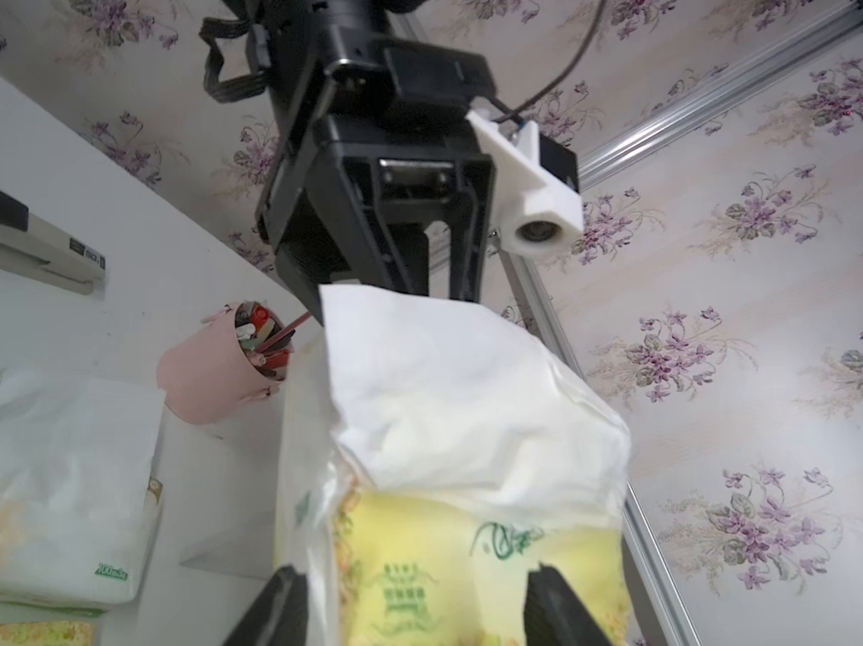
Operator: how much do we shift the wrist sideways to center the fingers on the pink pen cup
1) right by 0.207 m
2) left by 0.207 m
Robot: 2)
Operator: Along the approach direction, how far is the pink pen cup past the fingertips?
1) 0.355 m
2) 0.162 m
Robot: 1)
